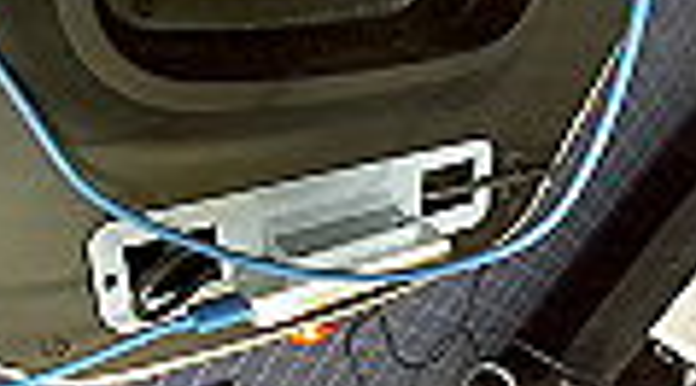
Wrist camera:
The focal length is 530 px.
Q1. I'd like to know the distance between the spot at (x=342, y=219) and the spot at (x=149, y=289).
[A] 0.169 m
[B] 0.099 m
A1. B

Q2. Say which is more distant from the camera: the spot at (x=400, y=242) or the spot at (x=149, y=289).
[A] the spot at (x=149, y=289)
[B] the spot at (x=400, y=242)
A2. B

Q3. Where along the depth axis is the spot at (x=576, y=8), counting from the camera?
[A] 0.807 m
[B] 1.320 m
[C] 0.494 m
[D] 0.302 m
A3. D

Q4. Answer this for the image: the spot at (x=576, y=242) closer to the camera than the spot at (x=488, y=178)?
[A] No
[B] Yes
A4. A

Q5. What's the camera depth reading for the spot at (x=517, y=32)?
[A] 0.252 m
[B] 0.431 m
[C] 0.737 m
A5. A

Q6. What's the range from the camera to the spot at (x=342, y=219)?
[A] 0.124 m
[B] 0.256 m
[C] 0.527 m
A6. B

